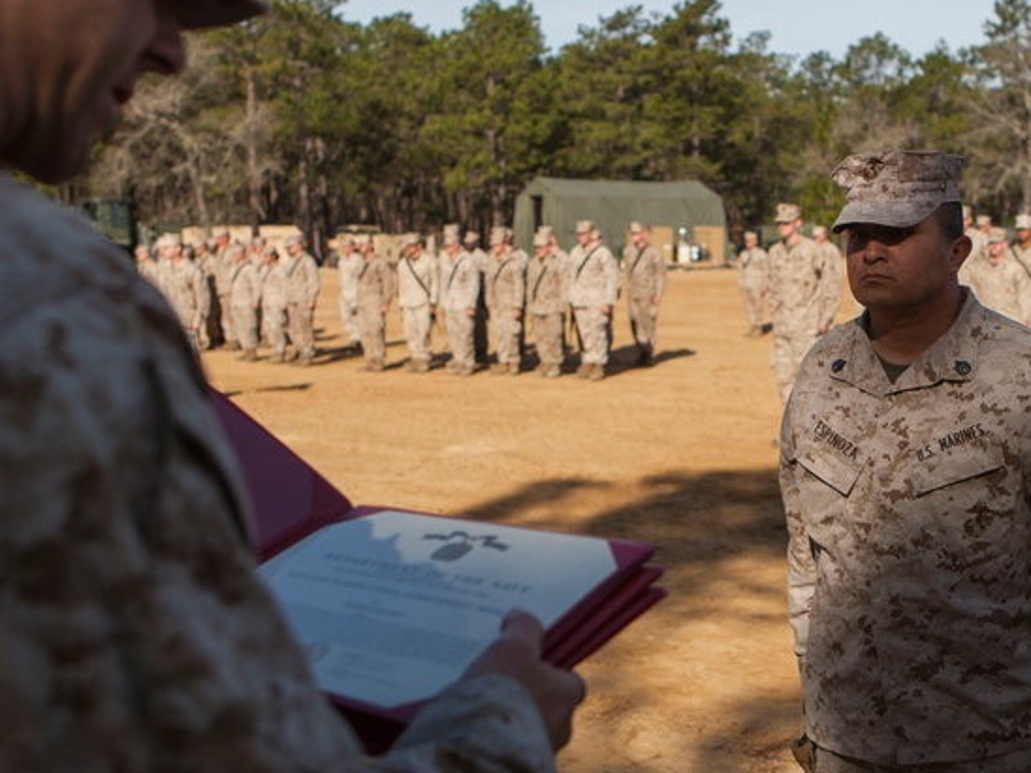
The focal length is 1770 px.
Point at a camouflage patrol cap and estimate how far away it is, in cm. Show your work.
Pixel: (896, 187)
Edge pixels: (843, 196), (958, 175)
Apparent size = √((958 - 843)² + (196 - 175)²) = 117 px
Physical size ≈ 16.2 cm
Depth = focal length · physical size / apparent size = 1770 · 16.2 / 117 = 245.1 cm
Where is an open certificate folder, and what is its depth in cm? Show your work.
Pixel: (418, 583)
Edge pixels: (256, 546), (621, 629)
Apparent size = √((621 - 256)² + (629 - 546)²) = 374 px
Physical size ≈ 28.4 cm
Depth = focal length · physical size / apparent size = 1770 · 28.4 / 374 = 134.4 cm
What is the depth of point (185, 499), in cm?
100.0
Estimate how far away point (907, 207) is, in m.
2.40
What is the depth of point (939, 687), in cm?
212.1
